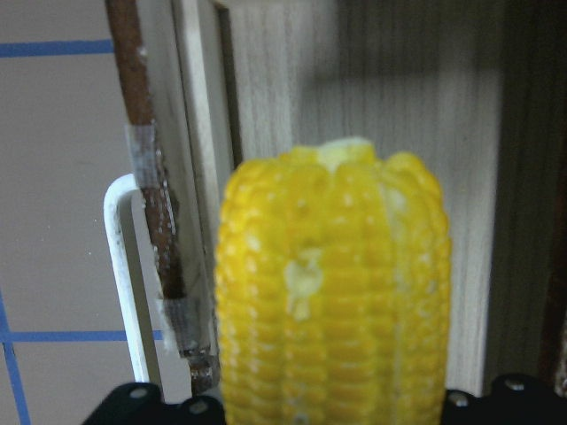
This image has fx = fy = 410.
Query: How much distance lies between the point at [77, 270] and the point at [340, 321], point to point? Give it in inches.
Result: Measured point to point, the point at [77, 270] and the point at [340, 321] are 12.7 inches apart.
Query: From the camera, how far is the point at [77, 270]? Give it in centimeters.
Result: The point at [77, 270] appears at a camera distance of 34.7 centimeters.
